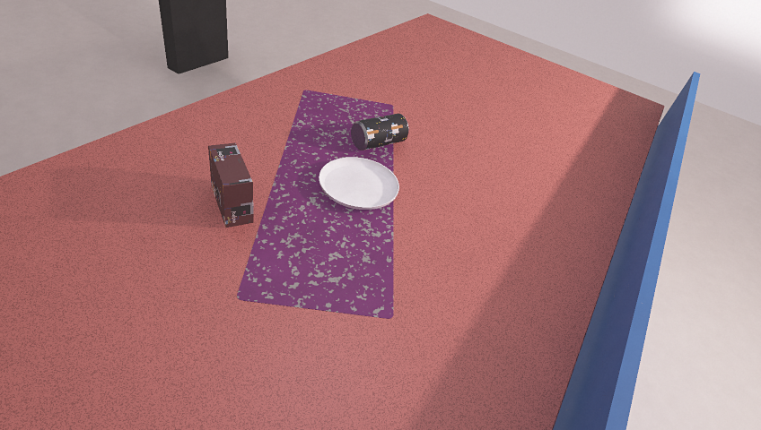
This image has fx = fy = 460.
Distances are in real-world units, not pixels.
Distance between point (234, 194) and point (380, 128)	39 cm
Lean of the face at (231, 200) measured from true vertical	0°
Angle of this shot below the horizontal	41°
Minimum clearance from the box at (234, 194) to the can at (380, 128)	28 cm
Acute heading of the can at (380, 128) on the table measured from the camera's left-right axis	34°
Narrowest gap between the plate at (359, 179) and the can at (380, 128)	4 cm
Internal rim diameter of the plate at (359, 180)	16 cm
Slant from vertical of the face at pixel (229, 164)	90°
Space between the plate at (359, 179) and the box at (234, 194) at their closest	14 cm
